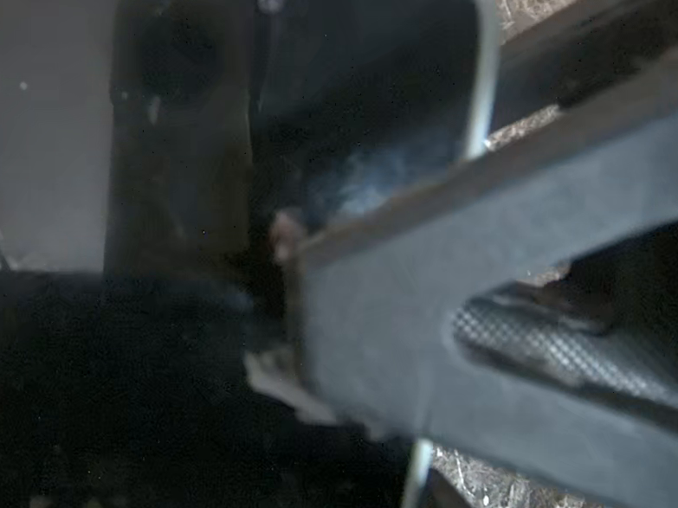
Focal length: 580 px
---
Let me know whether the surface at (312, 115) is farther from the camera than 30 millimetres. Yes
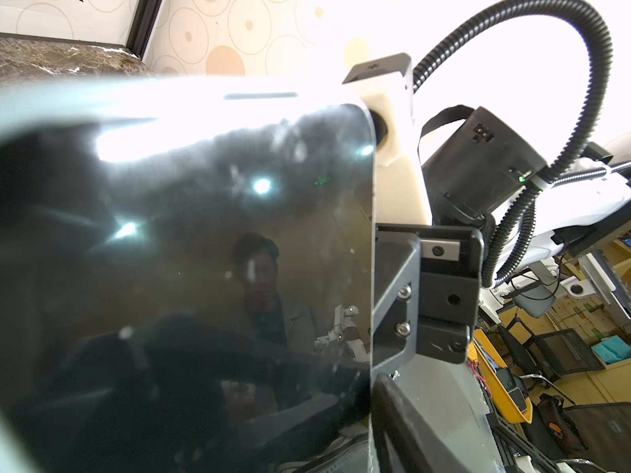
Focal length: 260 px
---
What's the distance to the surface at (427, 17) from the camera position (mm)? Approximately 549 millimetres
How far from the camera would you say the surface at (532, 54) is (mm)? Approximately 557 millimetres
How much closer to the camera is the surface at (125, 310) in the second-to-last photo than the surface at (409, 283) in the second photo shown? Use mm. 61 millimetres
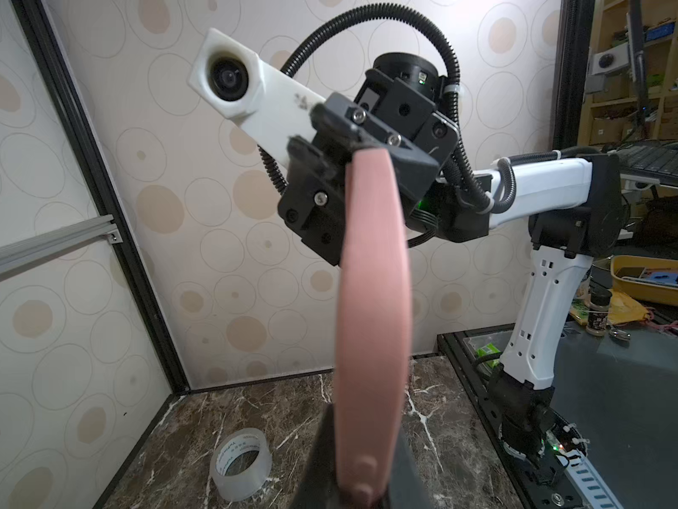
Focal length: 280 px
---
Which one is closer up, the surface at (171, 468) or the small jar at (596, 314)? The surface at (171, 468)
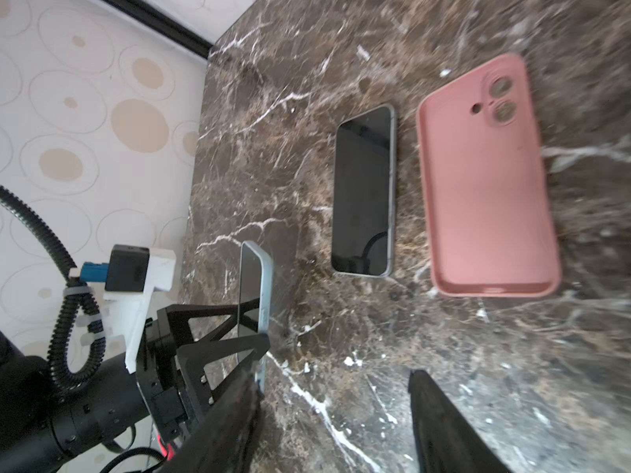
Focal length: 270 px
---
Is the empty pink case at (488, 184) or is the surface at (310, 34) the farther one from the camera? The surface at (310, 34)
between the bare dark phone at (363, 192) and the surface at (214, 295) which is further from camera The surface at (214, 295)
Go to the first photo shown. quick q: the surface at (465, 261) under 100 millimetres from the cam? Yes
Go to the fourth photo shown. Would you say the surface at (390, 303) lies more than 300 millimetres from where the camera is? No
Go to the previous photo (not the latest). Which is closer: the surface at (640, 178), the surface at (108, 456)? The surface at (640, 178)
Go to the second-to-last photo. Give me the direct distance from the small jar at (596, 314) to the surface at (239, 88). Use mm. Approximately 889 millimetres
